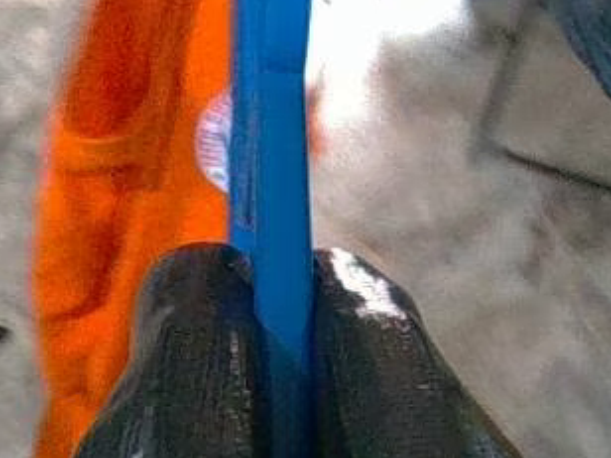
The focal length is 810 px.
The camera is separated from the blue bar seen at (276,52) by 3 inches.
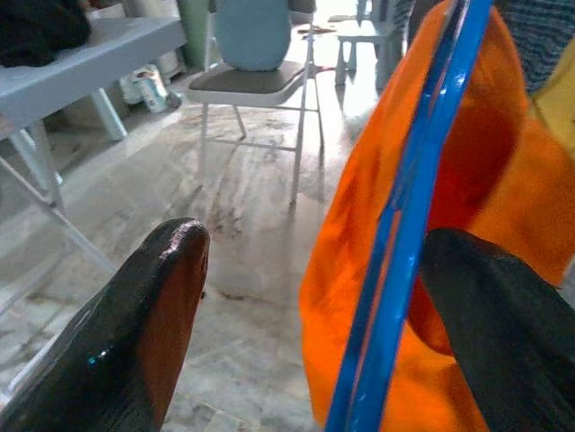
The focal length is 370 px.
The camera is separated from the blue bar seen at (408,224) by 4 inches.
